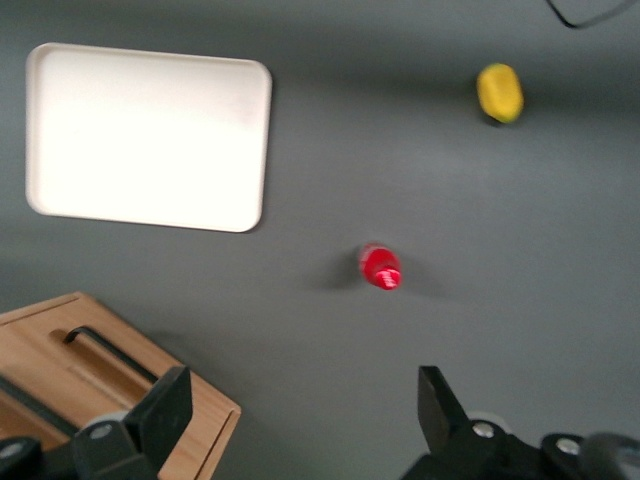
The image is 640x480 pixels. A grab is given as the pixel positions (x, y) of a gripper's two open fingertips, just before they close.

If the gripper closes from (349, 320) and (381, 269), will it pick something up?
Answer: No

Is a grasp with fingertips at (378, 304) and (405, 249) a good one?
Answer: Yes

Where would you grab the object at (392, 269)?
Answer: [[359, 258], [410, 283]]

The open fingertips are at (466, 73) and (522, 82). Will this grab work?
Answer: Yes

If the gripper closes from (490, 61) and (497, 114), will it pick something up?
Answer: No

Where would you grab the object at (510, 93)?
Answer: [[469, 106], [521, 85]]

